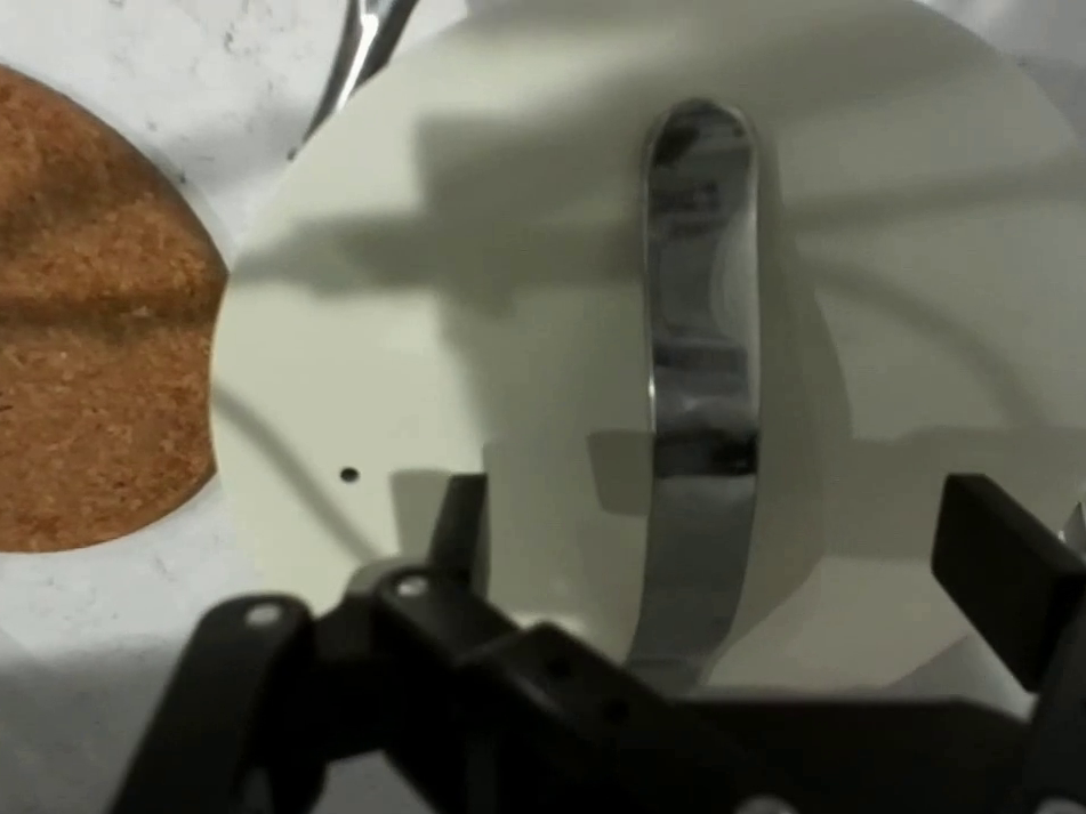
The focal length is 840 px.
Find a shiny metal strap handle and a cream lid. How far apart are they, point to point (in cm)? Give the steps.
Shiny metal strap handle: at (704, 307), depth: about 14.9 cm
Cream lid: at (523, 377), depth: about 17.4 cm
Offset in the image plane: about 3.5 cm
Depth offset = 17.4 - 14.9 = 2.5 cm
Total distance = sqrt(offset in the image plane^2 + depth offset^2) = sqrt(3.5^2 + 2.5^2) = 4.3 cm
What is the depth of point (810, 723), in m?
0.092
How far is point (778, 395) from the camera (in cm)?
17.8
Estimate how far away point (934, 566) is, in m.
0.163
